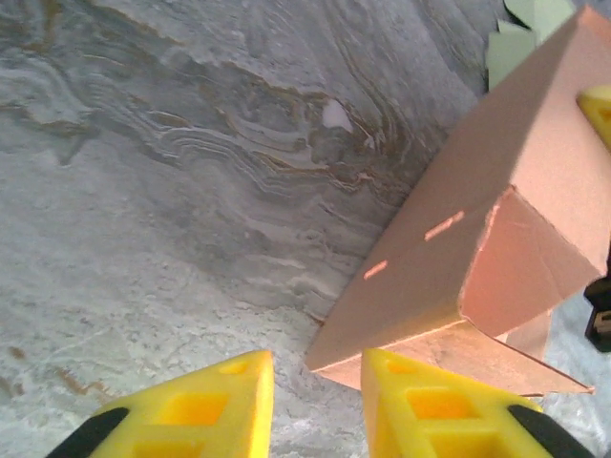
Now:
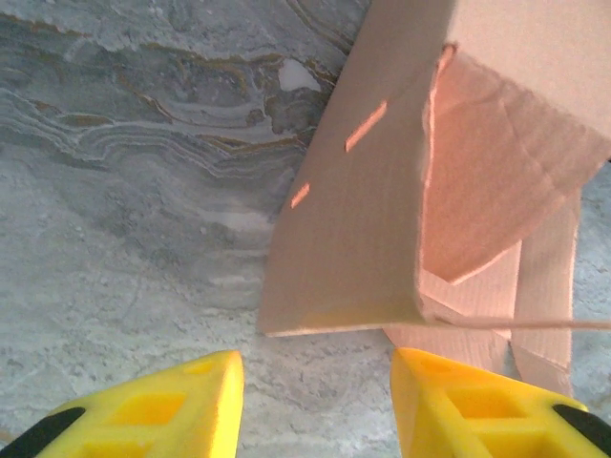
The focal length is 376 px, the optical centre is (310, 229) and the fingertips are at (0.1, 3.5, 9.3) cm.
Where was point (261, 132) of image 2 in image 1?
[302, 159]
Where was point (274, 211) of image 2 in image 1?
[302, 228]
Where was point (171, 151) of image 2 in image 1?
[232, 161]
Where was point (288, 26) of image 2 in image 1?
[336, 70]
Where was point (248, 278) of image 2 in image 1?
[274, 282]
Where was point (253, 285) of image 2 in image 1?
[277, 289]
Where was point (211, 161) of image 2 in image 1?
[261, 176]
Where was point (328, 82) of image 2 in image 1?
[359, 126]
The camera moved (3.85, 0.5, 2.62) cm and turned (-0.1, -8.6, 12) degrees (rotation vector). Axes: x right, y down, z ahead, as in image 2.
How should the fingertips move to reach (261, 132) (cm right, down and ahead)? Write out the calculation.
In image 1: (302, 159)
Lens distortion: small
Corrected for the turn = (302, 159) rotated by (0.1, 8.6, -12) degrees = (344, 155)
Parallax in x = 344 - 261 = 83 px
Pixels from centre = 344 - 310 = 34 px
Depth = (focal length × move right - pixels from centre × move ahead) / parallax = (376 × 3.85 - 34 × 2.62) / 83 = (1447.6 - 89.08) / 83 = 1358.52 / 83 = 16.4 cm
Right of the camera = (x - centre x) × depth / focal length = (261 - 310) × 16.4 / 376 = -2.1 cm
Down from the camera = (y - centre y) × depth / focal length = (132 - 229) × 16.4 / 376 = -4.2 cm
Offset = (right, down, depth) - fingertips = (-2.1, -4.2, 16.4) - (0.1, 3.5, 9.3) = (-2.2, -7.7, 7.1) cm
Would the fingertips close on that exact spot? no
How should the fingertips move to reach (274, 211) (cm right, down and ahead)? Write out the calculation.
In image 1: (302, 228)
Lens distortion: small
Corrected for the turn = (302, 228) rotated by (0.1, 8.6, -12) degrees = (358, 223)
Parallax in x = 358 - 274 = 84 px
Pixels from centre = 358 - 310 = 48 px
Depth = (focal length × move right - pixels from centre × move ahead) / parallax = (376 × 3.85 - 48 × 2.62) / 84 = (1447.6 - 125.76) / 84 = 1321.84 / 84 = 15.7 cm
Right of the camera = (x - centre x) × depth / focal length = (274 - 310) × 15.7 / 376 = -1.5 cm
Down from the camera = (y - centre y) × depth / focal length = (211 - 229) × 15.7 / 376 = -0.8 cm
Offset = (right, down, depth) - fingertips = (-1.5, -0.8, 15.7) - (0.1, 3.5, 9.3) = (-1.6, -4.3, 6.4) cm
Would the fingertips close on that exact spot? no
